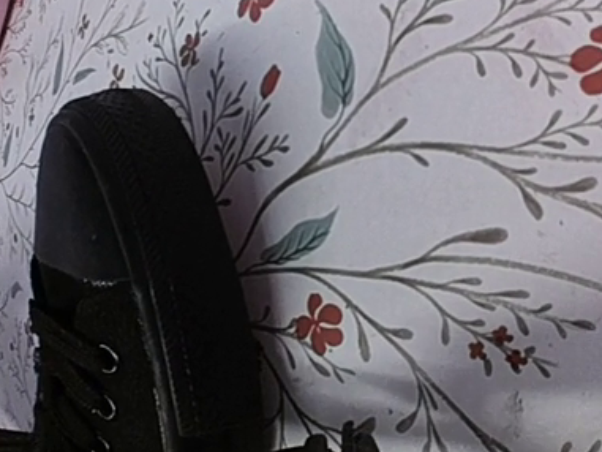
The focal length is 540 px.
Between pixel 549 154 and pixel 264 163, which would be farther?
pixel 264 163

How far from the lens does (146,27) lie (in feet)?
0.652

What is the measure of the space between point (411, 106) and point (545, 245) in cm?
4.2

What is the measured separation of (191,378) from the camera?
0.123 meters

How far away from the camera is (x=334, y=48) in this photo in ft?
0.422

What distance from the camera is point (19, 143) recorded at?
324 millimetres

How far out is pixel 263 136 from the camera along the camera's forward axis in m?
0.147

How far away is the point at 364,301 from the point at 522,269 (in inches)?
1.53

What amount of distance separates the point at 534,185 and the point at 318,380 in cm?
7.1

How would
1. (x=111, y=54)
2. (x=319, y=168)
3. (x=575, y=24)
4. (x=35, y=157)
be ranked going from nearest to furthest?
(x=575, y=24) → (x=319, y=168) → (x=111, y=54) → (x=35, y=157)

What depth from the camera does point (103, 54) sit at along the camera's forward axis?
8.99 inches

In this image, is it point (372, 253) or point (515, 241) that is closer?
point (515, 241)

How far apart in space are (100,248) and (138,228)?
0.043ft

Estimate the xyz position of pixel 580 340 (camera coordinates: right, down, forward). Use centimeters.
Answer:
(4.9, 2.1, 8.6)

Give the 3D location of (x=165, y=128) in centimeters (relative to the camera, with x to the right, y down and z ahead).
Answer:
(-3.5, -2.4, 13.3)

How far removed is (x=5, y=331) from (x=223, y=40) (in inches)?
11.69

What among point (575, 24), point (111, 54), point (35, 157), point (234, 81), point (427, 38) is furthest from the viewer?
point (35, 157)

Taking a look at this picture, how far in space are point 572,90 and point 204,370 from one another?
10.0 cm

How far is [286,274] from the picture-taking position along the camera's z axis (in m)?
0.140

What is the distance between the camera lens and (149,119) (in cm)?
13.3

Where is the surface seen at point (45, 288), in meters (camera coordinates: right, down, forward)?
(-0.076, 0.019, 0.147)

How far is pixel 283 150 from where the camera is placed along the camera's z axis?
0.141 metres

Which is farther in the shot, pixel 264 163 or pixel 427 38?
pixel 264 163
